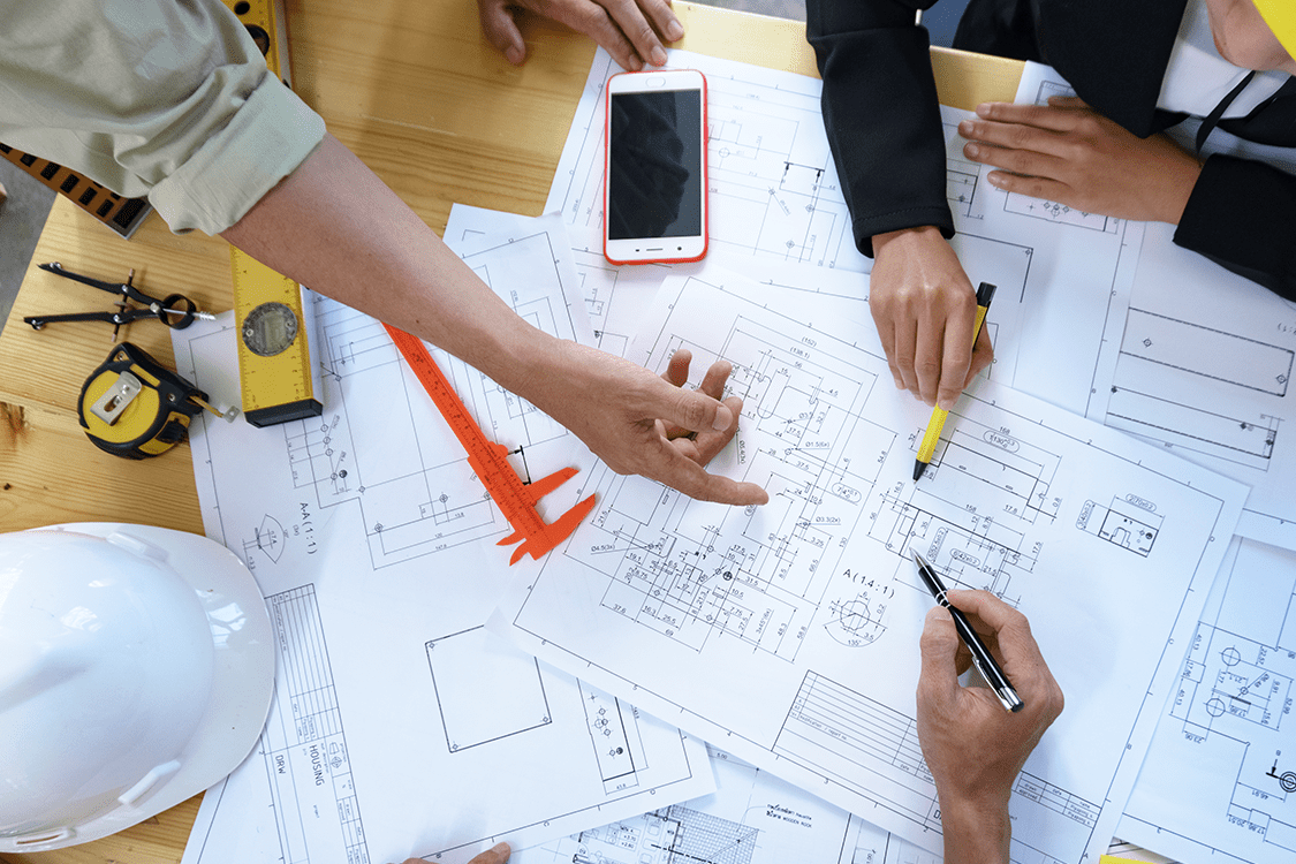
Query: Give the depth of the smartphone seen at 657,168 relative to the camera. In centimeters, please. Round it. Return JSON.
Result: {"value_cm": 69}
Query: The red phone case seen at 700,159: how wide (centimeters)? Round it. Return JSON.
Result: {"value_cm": 8}
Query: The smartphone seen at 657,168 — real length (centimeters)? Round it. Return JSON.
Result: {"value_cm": 14}
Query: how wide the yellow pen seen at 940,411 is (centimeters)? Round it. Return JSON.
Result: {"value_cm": 1}
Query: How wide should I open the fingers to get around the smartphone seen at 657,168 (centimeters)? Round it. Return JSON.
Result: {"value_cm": 7}
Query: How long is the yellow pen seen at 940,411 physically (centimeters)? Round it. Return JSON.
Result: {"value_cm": 14}
